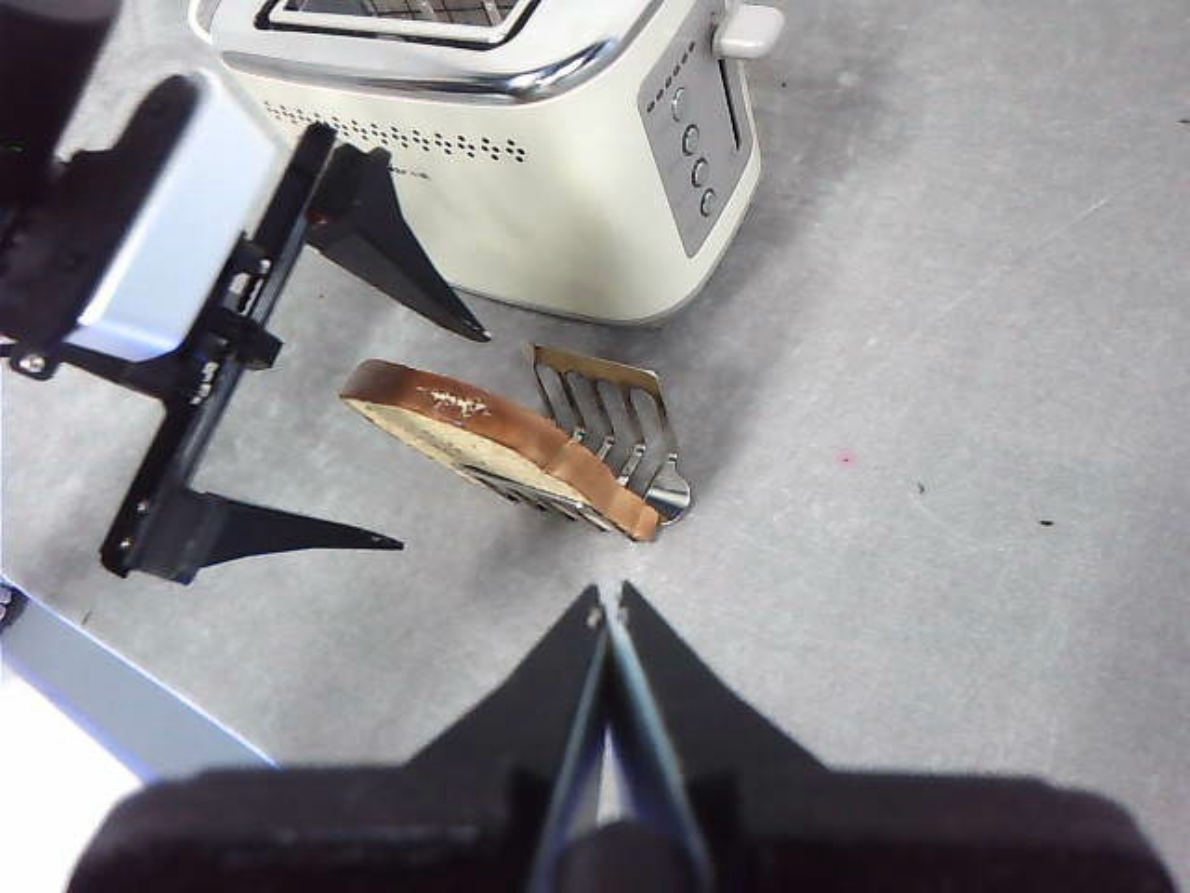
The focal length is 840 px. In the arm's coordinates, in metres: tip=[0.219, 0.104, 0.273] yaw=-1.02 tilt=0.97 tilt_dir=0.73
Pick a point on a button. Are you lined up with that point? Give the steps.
Button: at (748, 28)
Going straight down, the gripper lands at: (767, 866)
Error right in the image ~ 0.033 m, after correcting for the viewing angle (in raw pixels, the point is left of the landing spot)
Error up in the image ~ 0.313 m
Image right, in the arm's axes = (cos(yaw), sin(yaw)) = (cos(-1.02), sin(-1.02)) = (0.523, -0.852)
Image up, in the arm's axes = (-sin(yaw), cos(yaw)) = (0.852, 0.523)
Move = error right * image right + error up * image up = 0.033 * (0.523, -0.852) + 0.313 * (0.852, 0.523) = (0.284, 0.136) m
New position = tip + move = (0.219, 0.104) + (0.284, 0.136) = (0.503, 0.240) m
Distance to move = sqrt(0.284**2 + 0.136**2) = 0.315 m
Lined up (within 0.02 m)? 0.315 >= 0.02, so no
